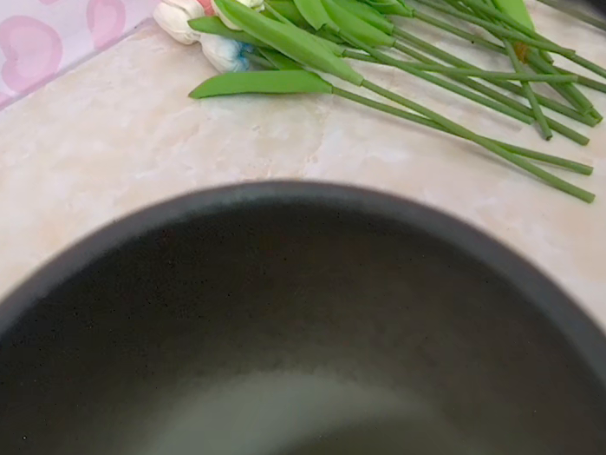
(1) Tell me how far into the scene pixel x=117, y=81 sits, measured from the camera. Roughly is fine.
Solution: I'd estimate 0.47 m.
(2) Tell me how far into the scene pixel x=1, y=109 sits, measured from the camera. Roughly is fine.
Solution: I'd estimate 0.46 m.
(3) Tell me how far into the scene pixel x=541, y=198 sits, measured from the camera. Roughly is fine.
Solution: I'd estimate 0.36 m.
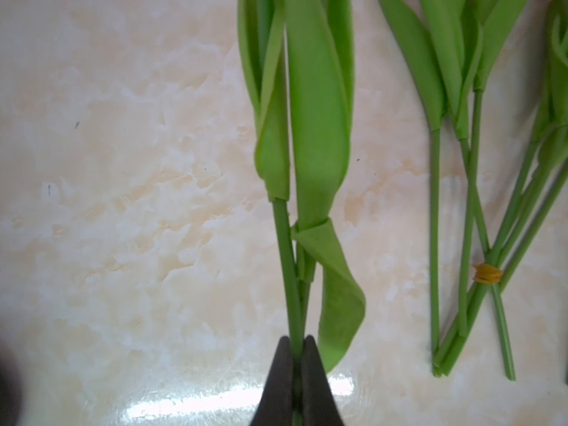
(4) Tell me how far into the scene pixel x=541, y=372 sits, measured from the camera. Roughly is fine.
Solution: I'd estimate 0.17 m.
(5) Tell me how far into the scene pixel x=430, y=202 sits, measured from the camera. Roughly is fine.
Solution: I'd estimate 0.18 m.
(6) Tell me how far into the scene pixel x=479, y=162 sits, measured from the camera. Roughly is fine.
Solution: I'd estimate 0.17 m.
